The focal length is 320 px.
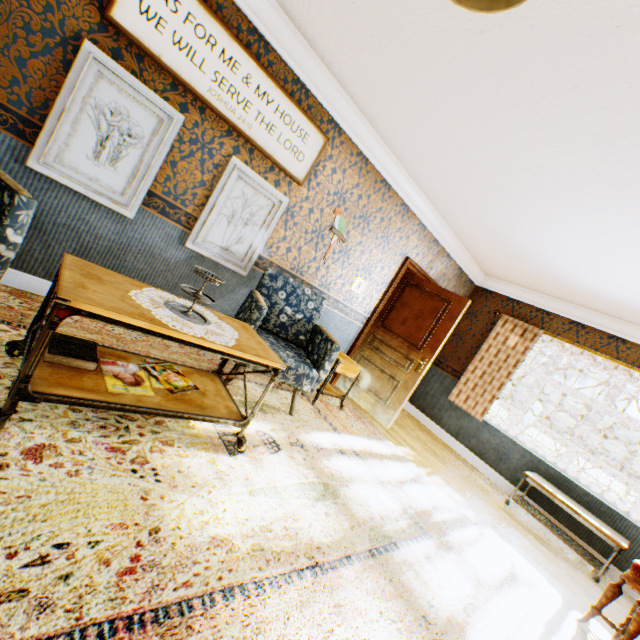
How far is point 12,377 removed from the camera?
176cm

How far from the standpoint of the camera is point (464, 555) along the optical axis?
2.64 metres

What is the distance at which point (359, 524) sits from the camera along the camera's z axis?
7.38ft

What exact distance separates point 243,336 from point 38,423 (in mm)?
1149

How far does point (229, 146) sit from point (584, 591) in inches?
230

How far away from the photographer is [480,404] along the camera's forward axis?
576 centimetres

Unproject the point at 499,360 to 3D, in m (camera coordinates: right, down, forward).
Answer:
(3.25, 0.73, 5.80)

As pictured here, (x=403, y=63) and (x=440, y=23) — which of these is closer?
(x=440, y=23)

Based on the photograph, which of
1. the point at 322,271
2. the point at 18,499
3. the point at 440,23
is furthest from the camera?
the point at 322,271

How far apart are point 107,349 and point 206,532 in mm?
1302

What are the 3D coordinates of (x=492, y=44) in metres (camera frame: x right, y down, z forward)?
(1.10, -1.76, 2.04)

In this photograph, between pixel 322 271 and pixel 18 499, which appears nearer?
pixel 18 499

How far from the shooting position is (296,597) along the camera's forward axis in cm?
147

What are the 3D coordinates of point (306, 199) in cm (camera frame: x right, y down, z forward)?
(-16, -142, 378)

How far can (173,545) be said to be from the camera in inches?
54.5

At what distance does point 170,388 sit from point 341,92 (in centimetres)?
334

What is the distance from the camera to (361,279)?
4801mm

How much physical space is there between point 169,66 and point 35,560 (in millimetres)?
3208

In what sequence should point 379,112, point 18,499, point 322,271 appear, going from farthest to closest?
1. point 322,271
2. point 379,112
3. point 18,499

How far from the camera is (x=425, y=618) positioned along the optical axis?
1.80 metres

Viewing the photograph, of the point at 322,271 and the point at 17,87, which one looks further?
the point at 322,271

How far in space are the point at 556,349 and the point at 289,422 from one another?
16.2 feet

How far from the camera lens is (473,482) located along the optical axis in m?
4.72
